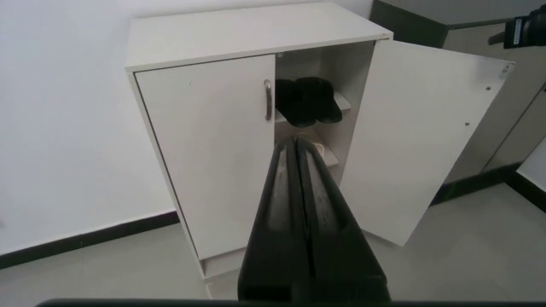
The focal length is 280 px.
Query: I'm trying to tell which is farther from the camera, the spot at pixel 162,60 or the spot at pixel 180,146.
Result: spot at pixel 180,146
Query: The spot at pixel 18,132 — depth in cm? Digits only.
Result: 70.3
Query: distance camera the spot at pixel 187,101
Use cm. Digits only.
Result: 48.7
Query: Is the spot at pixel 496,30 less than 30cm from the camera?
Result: No.
